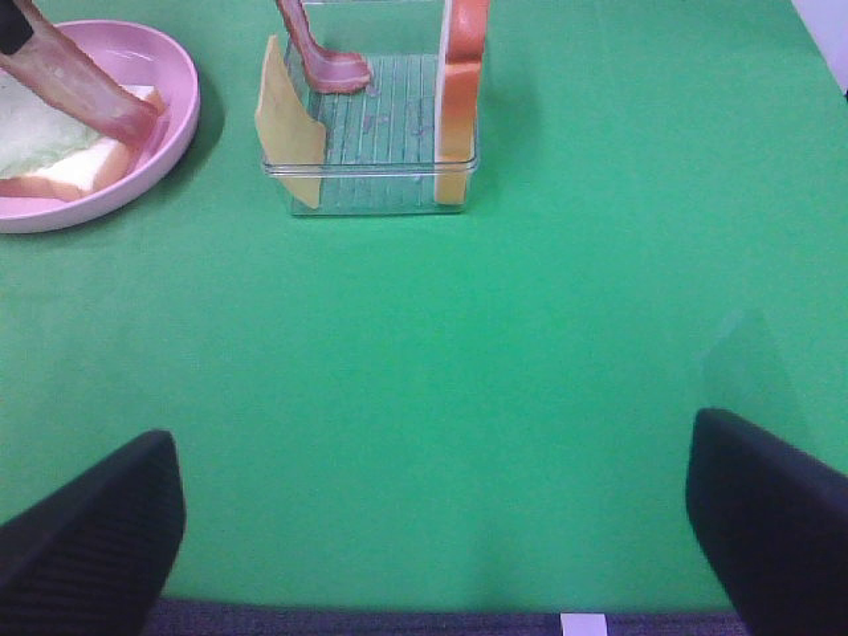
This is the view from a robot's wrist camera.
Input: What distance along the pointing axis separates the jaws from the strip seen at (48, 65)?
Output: 31.8 cm
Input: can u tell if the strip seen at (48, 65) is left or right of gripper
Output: left
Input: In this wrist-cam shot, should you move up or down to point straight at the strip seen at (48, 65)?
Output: up
